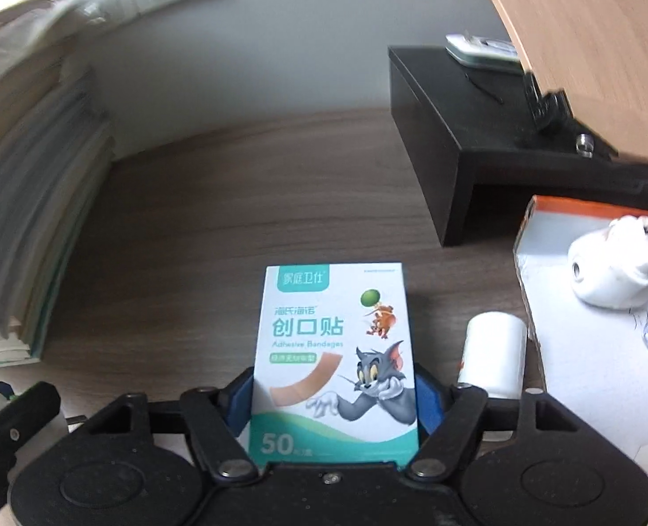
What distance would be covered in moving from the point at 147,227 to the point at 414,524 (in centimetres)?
27.6

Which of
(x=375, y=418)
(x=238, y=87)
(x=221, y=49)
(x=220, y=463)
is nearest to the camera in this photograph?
(x=220, y=463)

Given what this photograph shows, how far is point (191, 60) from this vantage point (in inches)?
10.92

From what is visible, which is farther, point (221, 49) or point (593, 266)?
point (221, 49)

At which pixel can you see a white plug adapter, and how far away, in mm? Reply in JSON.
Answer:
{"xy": [613, 270], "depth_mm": 132}

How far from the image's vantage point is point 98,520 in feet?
0.104

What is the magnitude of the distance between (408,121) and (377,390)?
8.28 inches

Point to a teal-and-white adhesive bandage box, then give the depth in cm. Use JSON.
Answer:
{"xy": [333, 350], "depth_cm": 12.5}

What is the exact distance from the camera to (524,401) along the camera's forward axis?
0.072 meters

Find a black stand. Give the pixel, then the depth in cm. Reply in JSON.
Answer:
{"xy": [463, 138], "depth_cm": 14.8}

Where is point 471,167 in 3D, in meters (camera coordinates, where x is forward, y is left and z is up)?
(0.151, -0.074, 0.049)

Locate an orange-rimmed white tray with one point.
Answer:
(526, 229)

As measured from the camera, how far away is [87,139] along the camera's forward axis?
266mm

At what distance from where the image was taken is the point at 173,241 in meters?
0.234

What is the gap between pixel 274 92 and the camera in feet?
1.040

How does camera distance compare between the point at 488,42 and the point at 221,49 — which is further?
the point at 221,49

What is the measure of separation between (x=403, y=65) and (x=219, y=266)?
20.3 cm

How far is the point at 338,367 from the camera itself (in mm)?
121

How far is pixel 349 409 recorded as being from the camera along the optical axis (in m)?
0.110

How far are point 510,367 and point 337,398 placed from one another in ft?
0.246

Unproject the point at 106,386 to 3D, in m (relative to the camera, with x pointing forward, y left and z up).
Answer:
(0.167, 0.140, -0.075)

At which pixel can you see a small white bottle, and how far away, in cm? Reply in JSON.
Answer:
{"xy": [493, 355], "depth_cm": 12.3}

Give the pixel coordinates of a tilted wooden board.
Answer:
(604, 53)
